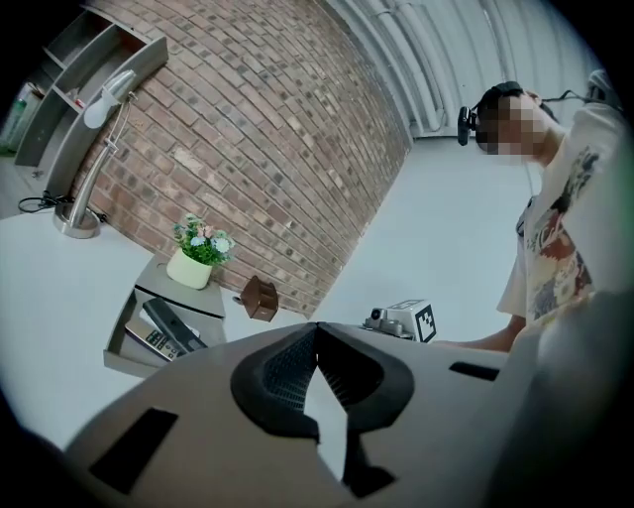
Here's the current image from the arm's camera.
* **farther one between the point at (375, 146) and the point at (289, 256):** The point at (375, 146)
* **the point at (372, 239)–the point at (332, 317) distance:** 59.1 centimeters
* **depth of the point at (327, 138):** 66.0 centimeters
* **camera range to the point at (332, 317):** 91.6 centimeters
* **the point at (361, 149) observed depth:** 81.1 centimeters
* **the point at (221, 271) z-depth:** 56.4 centimeters
